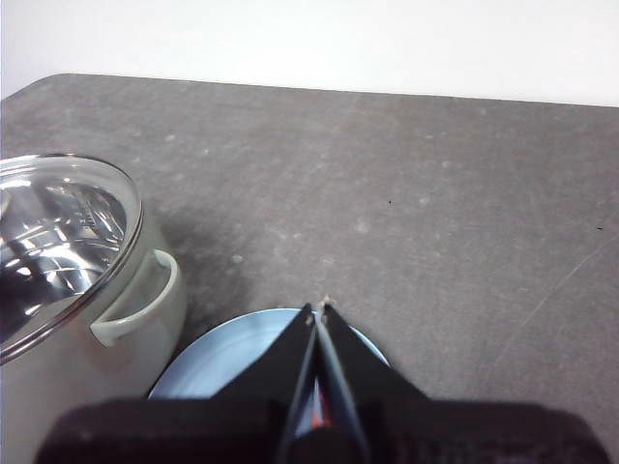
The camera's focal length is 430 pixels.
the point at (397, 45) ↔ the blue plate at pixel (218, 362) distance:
0.547 meters
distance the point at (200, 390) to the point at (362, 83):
0.564 meters
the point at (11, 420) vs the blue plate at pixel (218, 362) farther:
The blue plate at pixel (218, 362)
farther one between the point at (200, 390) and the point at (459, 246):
The point at (459, 246)
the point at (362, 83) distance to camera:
0.742 meters
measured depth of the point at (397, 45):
0.682 meters
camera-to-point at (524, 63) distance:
0.643 meters
